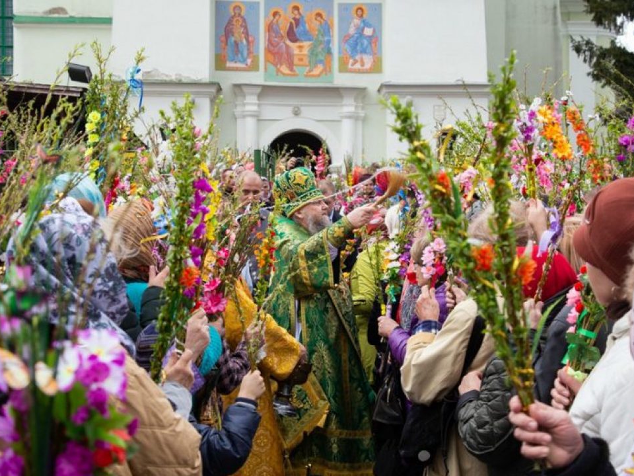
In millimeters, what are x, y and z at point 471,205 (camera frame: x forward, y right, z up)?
(5443, 812, 168)

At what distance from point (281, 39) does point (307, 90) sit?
1378mm

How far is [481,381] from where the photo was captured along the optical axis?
3.49 meters

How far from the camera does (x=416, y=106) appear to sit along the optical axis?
23735 mm

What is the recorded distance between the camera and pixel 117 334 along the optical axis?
8.58 ft

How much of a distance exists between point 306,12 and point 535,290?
70.9ft

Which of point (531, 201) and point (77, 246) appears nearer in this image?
point (77, 246)

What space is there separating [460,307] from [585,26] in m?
25.3

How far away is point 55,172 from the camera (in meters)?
2.31

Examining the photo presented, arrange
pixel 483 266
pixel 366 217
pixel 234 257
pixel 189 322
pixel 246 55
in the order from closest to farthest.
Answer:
pixel 483 266 → pixel 189 322 → pixel 234 257 → pixel 366 217 → pixel 246 55

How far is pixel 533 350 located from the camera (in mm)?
2111

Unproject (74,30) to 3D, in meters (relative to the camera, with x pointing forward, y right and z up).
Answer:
(25.74, -6.04, 5.17)

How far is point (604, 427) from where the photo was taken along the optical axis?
2.56m

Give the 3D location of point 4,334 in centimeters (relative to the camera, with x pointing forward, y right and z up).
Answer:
(162, -49, -15)

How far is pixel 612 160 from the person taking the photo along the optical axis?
4.83 metres

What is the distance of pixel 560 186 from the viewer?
14.6 feet

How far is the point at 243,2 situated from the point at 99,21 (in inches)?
156

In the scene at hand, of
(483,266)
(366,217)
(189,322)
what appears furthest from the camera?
(366,217)

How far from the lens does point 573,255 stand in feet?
12.2

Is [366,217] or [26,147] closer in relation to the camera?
[26,147]

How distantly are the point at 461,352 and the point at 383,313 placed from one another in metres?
2.28

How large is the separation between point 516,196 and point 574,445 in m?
3.14

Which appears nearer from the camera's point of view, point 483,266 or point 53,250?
point 483,266
